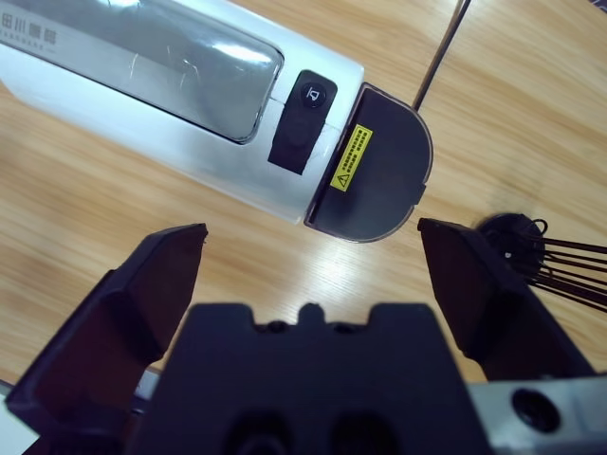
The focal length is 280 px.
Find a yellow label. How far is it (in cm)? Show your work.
Position in the image: (351, 157)
Opposite edges: (337, 189), (364, 127)
Span in pixels = sqrt((364 - 337)^2 + (189 - 127)^2) = 68 px
Actual span ≈ 4.6 cm
Depth = focal length * actual span / span in pixels = 280 * 4.6 / 68 = 18.9 cm
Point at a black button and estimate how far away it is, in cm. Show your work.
Position in the image: (313, 94)
Opposite edges: (313, 82), (313, 107)
Span in pixels = 107 - 82 = 25 px
Actual span ≈ 1.2 cm
Depth = focal length * actual span / span in pixels = 280 * 1.2 / 25 = 13.4 cm
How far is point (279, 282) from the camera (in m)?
0.378
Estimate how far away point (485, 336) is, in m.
0.081
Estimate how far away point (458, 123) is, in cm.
36.1
